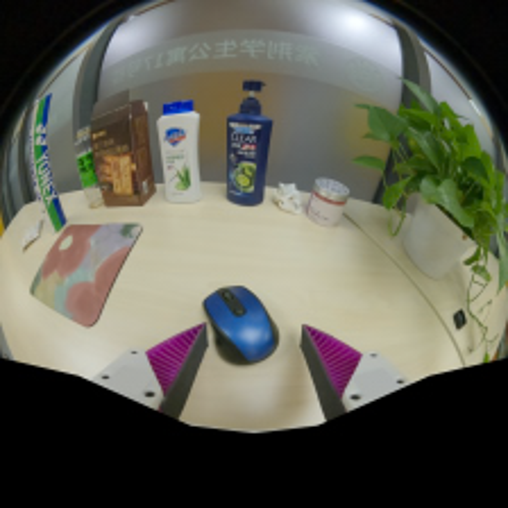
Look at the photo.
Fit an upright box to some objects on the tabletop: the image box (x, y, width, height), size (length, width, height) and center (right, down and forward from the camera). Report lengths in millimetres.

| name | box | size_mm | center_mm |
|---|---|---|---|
| blue computer mouse | [204, 286, 75, 79] | [80, 53, 39] | [-14, 71, 187] |

